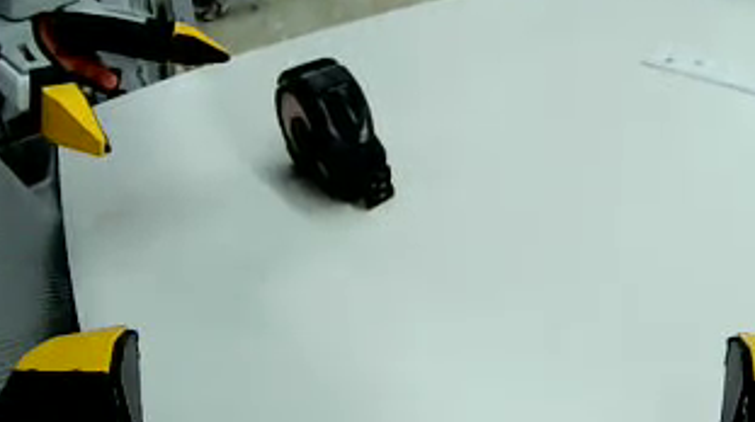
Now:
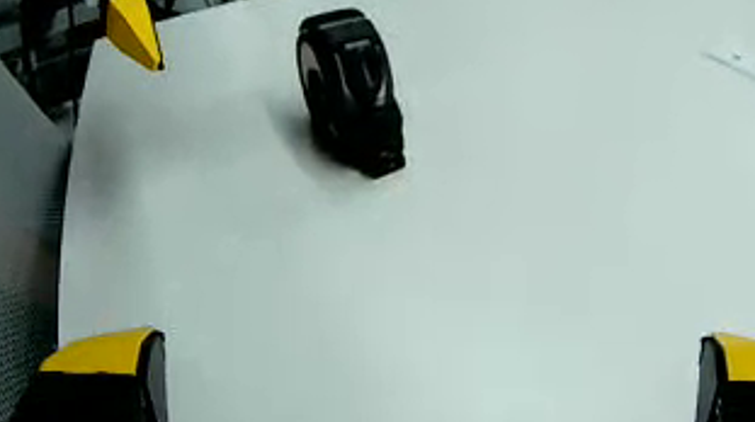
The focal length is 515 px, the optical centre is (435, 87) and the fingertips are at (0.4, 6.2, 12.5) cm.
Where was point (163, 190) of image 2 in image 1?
[161, 247]
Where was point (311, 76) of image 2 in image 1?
[295, 123]
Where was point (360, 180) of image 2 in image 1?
[354, 214]
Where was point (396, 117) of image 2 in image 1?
[380, 151]
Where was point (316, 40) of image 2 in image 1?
[299, 88]
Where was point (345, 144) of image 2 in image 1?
[336, 181]
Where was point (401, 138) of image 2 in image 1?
[387, 169]
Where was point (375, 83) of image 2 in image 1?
[358, 121]
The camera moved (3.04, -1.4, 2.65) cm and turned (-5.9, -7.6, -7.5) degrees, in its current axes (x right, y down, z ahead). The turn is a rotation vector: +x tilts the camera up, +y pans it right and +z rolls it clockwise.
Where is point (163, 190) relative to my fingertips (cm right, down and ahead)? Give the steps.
Same point in image 1: (161, 247)
Lens distortion: large, but it has little effect on this depth
With the camera's turn undone = (161, 247) rotated by (5.9, 7.6, 7.5) degrees = (235, 153)
Shift in x = 235 - 163 = 72 px
Pixels from centre = 235 - 435 = -200 px
Depth = (focal length · move right - pixels from centre · move ahead) / shift = (515 · 3.04 - (-200) · 2.65) / 72 = (1565.6 - (-530)) / 72 = 2095.6 / 72 = 29.1 cm
Right of the camera ≈ -17.3 cm
Down from the camera ≈ 6.6 cm
From the fingertips = (right, down, depth) - fingertips = (-17.3, 6.6, 29.1) - (0.4, 6.2, 12.5) = (-17.7, 0.4, 16.6) cm
Between the fingers? no
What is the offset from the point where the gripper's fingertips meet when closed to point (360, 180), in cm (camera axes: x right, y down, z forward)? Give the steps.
Same point in image 1: (354, 214)
Lens distortion: small
With the camera's turn undone = (354, 214) rotated by (5.9, 7.6, 7.5) degrees = (412, 151)
Shift in x = 412 - 360 = 52 px
Pixels from centre = 412 - 435 = -23 px
Depth = (focal length · move right - pixels from centre · move ahead) / shift = (515 · 3.04 - (-23) · 2.65) / 52 = (1565.6 - (-60.95)) / 52 = 1626.55 / 52 = 31.3 cm
Right of the camera ≈ -4.6 cm
Down from the camera ≈ 5.8 cm
From the fingertips = (right, down, depth) - fingertips = (-4.6, 5.8, 31.3) - (0.4, 6.2, 12.5) = (-5.0, -0.4, 18.8) cm
Between the fingers? no
